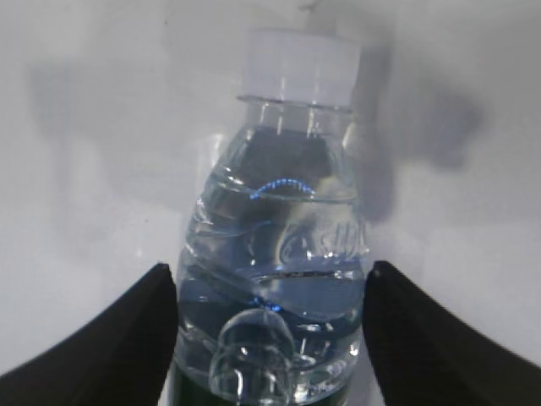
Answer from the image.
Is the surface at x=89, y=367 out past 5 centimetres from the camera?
Yes
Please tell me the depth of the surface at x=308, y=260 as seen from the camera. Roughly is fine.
13 centimetres
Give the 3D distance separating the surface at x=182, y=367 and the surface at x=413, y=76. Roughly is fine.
12 centimetres
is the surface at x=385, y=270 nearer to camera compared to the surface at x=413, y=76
Yes
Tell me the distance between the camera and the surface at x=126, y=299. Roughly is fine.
9 centimetres
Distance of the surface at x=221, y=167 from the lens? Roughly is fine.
15 centimetres
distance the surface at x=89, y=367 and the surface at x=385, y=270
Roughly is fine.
7 centimetres
